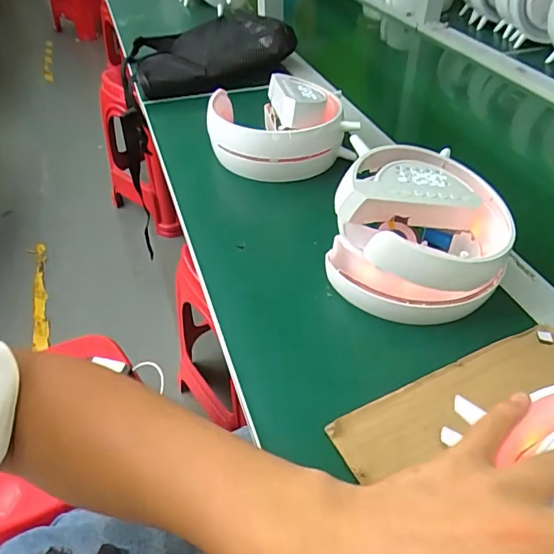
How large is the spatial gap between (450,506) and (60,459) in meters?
0.20

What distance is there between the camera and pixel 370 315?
0.39m

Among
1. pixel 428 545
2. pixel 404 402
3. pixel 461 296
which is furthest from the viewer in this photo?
pixel 461 296

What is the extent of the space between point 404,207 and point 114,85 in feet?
4.16

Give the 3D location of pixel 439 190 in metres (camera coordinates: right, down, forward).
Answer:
(0.138, -0.074, 0.407)

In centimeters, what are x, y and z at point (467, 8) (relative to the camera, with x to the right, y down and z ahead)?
(40.6, -57.1, 101.5)

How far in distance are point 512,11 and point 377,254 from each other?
2.669ft

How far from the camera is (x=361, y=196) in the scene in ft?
1.23

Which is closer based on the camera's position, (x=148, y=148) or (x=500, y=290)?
(x=500, y=290)

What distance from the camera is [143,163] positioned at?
53.51 inches

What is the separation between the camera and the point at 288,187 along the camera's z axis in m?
0.53

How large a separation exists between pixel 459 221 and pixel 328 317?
0.14 metres

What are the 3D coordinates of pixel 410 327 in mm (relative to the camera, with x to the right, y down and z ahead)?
(107, 41, 384)

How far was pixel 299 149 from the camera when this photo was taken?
51.9cm

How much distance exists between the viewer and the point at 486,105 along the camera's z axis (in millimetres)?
996

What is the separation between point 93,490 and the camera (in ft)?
0.85

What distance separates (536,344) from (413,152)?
0.634ft

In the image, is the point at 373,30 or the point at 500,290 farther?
the point at 373,30

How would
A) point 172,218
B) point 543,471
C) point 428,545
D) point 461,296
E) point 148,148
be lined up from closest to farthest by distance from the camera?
1. point 428,545
2. point 543,471
3. point 461,296
4. point 148,148
5. point 172,218

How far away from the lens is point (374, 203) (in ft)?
1.24

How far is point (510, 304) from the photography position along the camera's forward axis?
398 millimetres

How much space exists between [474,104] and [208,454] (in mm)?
1031

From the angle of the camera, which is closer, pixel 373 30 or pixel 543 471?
pixel 543 471
